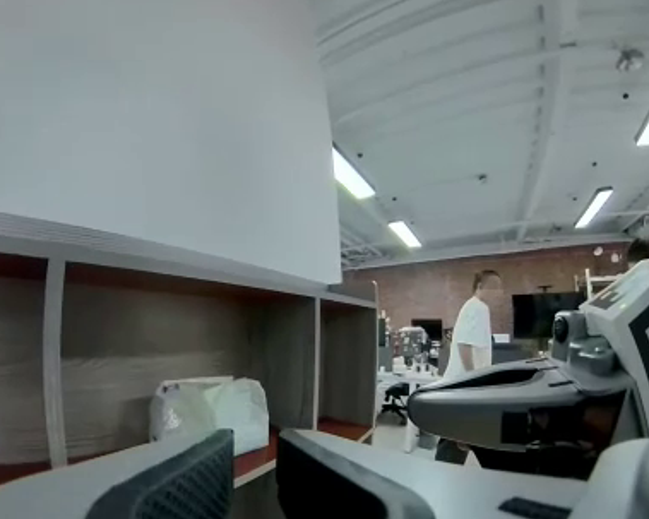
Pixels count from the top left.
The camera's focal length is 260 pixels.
Of pixel (396, 276) and the pack located at (209, 408), nearest the camera position is the pack located at (209, 408).
Between pixel (274, 204) and pixel (394, 290), the more distant from the lens is pixel (394, 290).
Checking pixel (329, 76) against pixel (254, 67), the farther from the camera turns out to be pixel (329, 76).
Pixel (108, 321) is at a depth of 20.7 centimetres.
The direct distance between the pack located at (209, 408) and pixel (274, 204) works out to 38.3 centimetres.
In camera coordinates, pixel (298, 340) has a depth of 34.3 centimetres.
As the crow flies, pixel (329, 76) to pixel (298, 340) is 175.8 centimetres.
